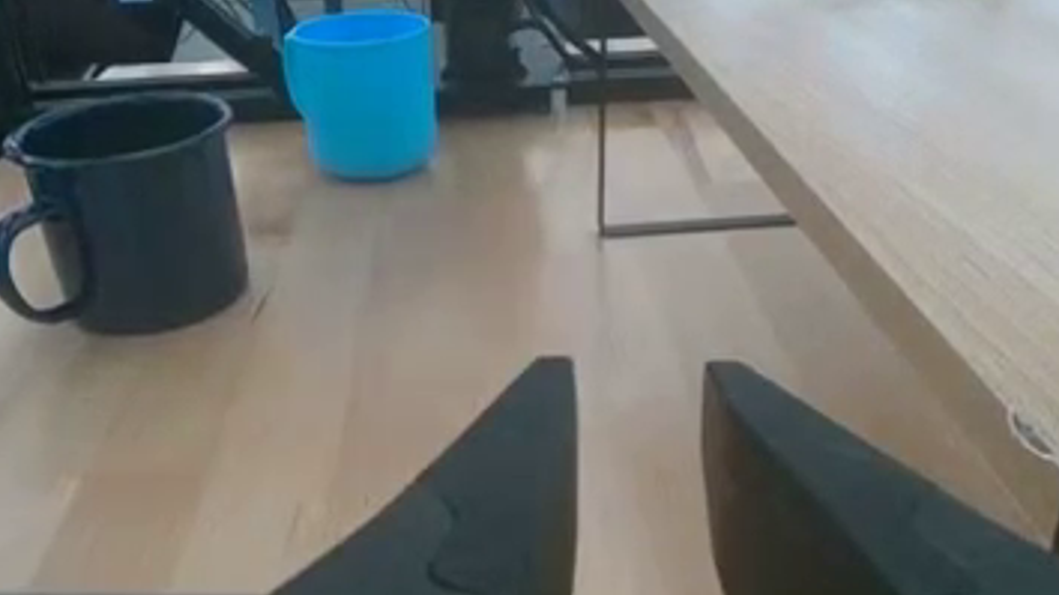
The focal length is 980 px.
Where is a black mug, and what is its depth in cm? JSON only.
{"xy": [127, 159], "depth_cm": 42.1}
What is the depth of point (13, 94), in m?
0.732
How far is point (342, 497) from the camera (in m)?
0.347
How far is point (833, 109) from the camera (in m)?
0.267
